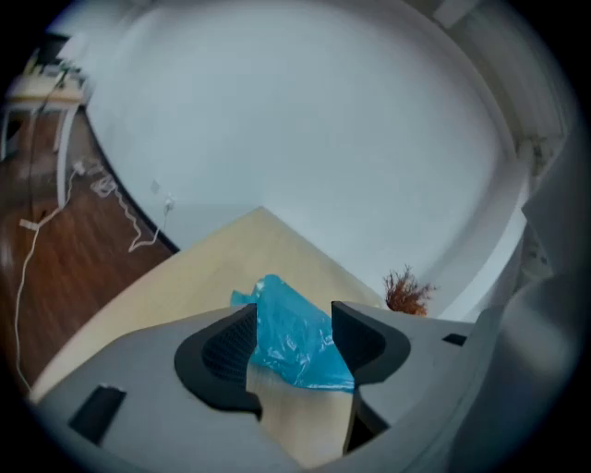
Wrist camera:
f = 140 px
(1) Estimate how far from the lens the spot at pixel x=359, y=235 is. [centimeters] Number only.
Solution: 75.2
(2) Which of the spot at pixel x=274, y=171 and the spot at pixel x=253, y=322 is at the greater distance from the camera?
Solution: spot at pixel x=274, y=171
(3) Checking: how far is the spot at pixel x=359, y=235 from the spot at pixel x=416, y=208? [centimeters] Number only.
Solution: 39.7
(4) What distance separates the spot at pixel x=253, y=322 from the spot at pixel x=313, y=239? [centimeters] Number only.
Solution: 69.7
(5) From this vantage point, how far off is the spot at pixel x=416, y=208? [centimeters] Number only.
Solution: 66.3
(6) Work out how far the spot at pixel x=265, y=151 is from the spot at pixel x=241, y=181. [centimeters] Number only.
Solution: 20.7
